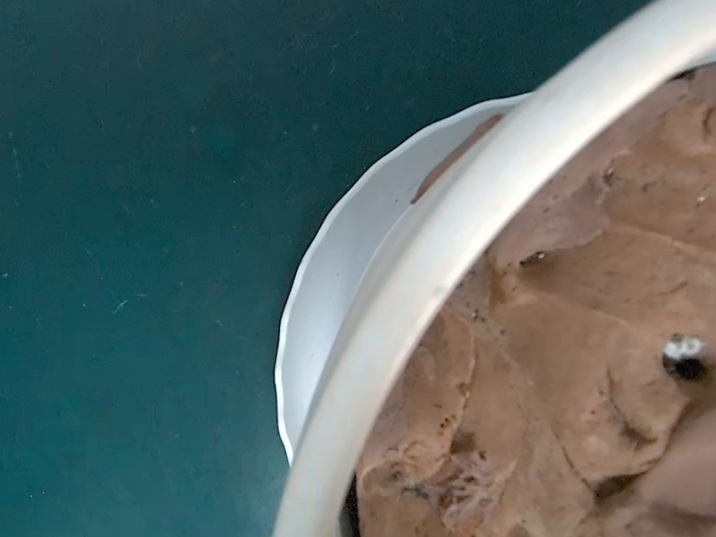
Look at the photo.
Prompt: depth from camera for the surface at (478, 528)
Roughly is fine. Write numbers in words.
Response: one hundred sixteen millimetres

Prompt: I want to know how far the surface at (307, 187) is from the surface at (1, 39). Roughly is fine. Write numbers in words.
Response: one hundred fifty-one millimetres

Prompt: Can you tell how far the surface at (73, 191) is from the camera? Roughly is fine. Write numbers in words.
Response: two hundred thirty millimetres

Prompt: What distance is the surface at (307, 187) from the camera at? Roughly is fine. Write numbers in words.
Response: two hundred thirty-one millimetres

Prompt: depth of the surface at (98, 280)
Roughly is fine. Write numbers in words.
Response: two hundred thirty-three millimetres

